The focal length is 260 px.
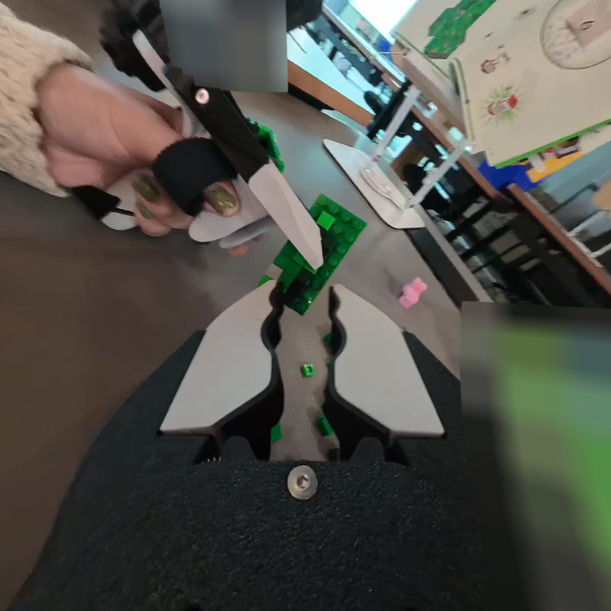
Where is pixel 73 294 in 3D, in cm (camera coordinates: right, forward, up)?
(-12.7, 14.0, 0.6)

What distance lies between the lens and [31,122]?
0.120 metres

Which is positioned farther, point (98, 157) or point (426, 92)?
point (426, 92)

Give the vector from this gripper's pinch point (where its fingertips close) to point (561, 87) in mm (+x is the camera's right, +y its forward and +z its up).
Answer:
(284, 142, 232)

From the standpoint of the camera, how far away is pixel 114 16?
0.137 metres

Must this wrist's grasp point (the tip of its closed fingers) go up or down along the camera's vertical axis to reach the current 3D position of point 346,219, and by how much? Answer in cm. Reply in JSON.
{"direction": "up", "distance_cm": 3.8}

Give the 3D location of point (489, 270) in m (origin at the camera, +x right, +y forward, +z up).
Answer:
(1.577, 2.200, 0.305)

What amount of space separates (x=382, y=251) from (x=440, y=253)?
0.668ft

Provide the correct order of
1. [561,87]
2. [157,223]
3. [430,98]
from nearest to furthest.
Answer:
[157,223]
[561,87]
[430,98]

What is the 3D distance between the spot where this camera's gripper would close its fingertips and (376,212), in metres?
0.351

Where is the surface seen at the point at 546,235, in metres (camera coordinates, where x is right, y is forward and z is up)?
(1.214, 1.289, 0.353)

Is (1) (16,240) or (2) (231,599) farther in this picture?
(1) (16,240)

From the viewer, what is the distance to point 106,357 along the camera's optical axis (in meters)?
0.133

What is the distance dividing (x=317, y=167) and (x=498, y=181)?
1.524m

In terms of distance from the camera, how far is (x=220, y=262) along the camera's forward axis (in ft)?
0.674

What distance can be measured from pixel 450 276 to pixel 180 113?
45.9 cm

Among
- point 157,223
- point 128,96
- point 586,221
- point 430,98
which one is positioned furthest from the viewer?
point 586,221

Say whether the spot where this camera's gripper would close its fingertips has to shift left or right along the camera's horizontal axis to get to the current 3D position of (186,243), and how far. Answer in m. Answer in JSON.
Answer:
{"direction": "left", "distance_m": 0.092}

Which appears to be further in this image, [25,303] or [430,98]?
[430,98]

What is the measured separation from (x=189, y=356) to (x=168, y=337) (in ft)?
0.279

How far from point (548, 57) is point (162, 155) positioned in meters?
0.431

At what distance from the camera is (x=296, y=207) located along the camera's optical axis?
12.6cm

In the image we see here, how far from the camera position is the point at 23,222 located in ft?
0.479

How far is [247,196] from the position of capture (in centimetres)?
13.3

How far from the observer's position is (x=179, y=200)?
0.125m

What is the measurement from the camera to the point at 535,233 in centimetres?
127.8

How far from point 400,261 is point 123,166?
0.342m
